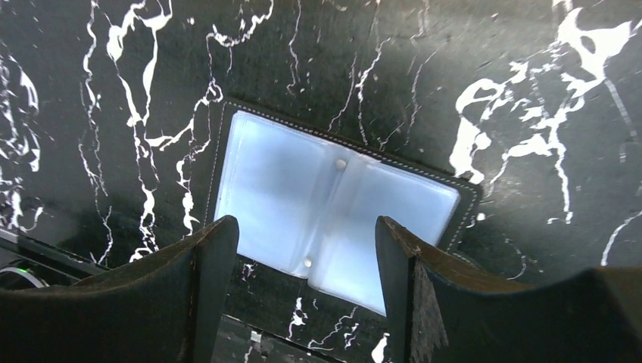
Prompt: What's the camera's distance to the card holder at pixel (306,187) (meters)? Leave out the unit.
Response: 0.197

